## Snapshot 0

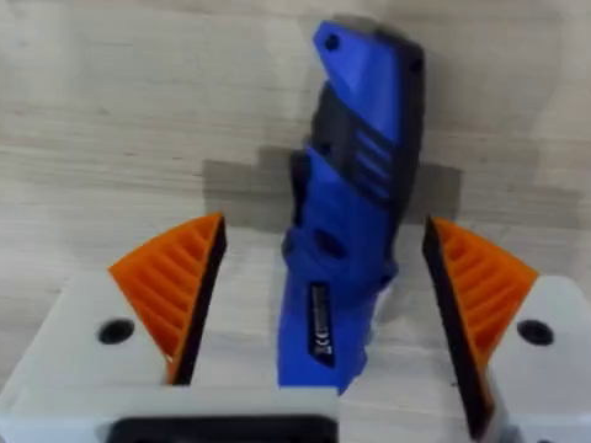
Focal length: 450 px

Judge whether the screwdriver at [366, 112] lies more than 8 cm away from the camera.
Yes

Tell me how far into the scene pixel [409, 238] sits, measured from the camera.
24.3 cm

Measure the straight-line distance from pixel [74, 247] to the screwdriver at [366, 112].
19.9 cm

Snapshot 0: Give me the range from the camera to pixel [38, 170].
25.6 cm

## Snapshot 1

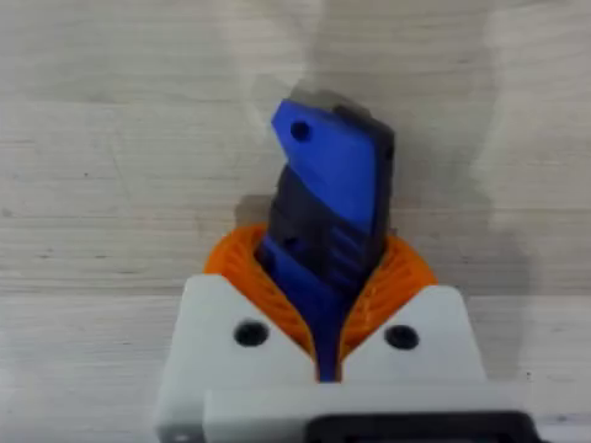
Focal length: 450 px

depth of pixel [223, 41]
17.2 cm

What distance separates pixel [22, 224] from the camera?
20.9 cm

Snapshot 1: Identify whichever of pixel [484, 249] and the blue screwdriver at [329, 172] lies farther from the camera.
Pixel [484, 249]

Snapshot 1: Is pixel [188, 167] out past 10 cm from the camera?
Yes

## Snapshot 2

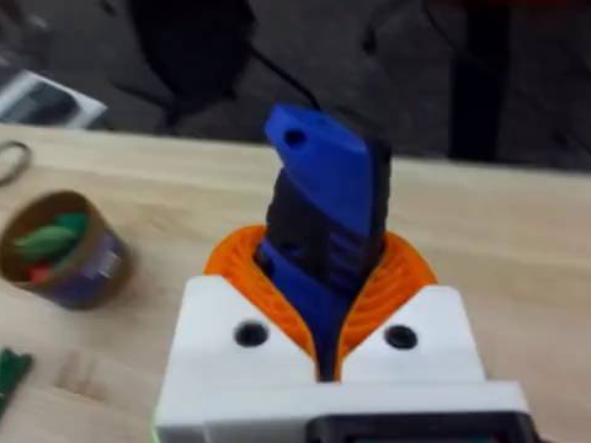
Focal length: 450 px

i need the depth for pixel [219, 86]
198.9 cm

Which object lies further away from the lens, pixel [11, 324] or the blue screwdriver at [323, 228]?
Pixel [11, 324]

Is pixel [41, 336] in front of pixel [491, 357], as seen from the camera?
No

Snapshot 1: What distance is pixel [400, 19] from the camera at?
16.6 cm

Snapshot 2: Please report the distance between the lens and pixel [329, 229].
14.6 cm

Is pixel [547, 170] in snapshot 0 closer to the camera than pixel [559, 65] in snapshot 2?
Yes

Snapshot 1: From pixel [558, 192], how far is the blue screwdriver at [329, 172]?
10.4 cm

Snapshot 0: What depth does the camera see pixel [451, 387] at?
28.9 cm

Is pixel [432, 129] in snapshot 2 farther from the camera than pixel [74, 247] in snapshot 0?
Yes

